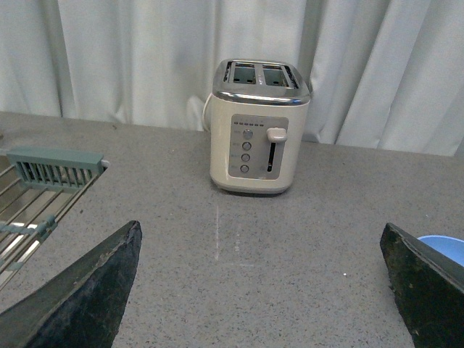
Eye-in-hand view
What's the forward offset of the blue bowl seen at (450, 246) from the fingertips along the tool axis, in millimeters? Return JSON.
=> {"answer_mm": 196}
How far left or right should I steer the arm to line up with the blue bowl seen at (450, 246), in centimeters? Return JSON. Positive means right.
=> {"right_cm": 27.2}
